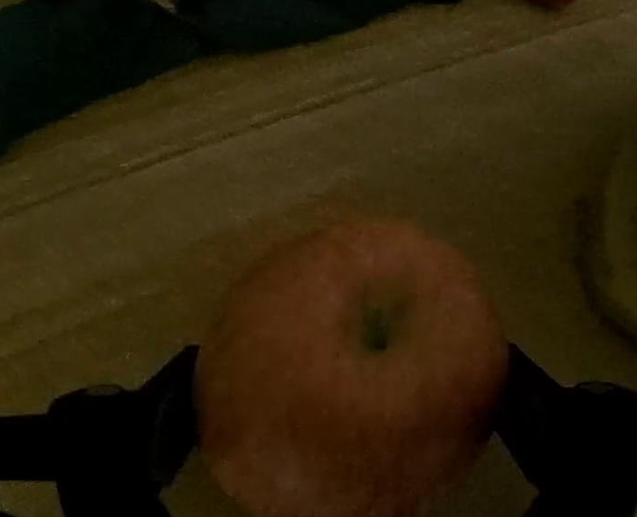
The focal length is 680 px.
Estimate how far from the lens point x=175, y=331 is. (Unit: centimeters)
It's roughly 18.5cm from the lens.
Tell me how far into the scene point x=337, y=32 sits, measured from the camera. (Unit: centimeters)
22.5cm from the camera.
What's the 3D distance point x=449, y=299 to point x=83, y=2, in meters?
Approximately 0.129m.
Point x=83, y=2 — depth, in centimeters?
Estimated at 17.0cm.
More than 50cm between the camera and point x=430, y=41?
No
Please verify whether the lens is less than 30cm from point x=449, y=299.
Yes
